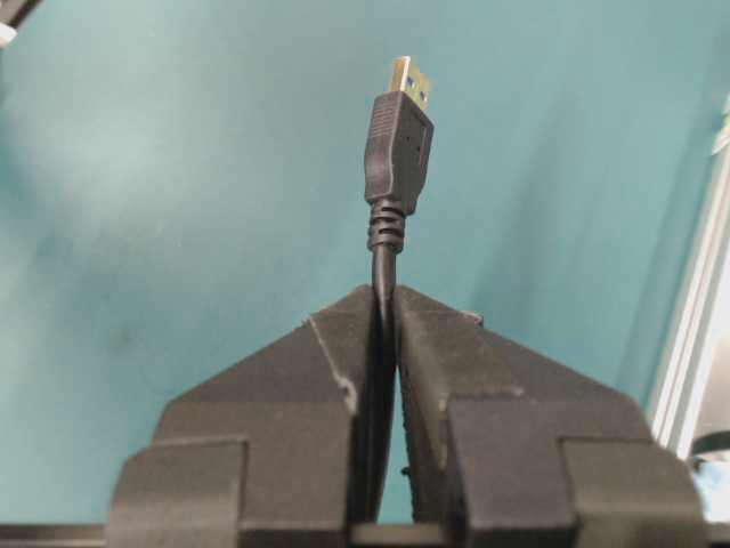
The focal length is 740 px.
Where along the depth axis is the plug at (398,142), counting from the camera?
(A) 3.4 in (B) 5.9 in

B

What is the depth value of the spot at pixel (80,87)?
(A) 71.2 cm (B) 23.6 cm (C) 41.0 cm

B

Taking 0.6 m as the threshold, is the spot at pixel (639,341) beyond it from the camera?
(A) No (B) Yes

A

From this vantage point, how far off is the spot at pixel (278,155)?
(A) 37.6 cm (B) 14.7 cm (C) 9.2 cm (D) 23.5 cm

D

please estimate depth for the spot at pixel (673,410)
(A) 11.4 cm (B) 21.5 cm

B

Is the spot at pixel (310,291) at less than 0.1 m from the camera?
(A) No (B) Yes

A

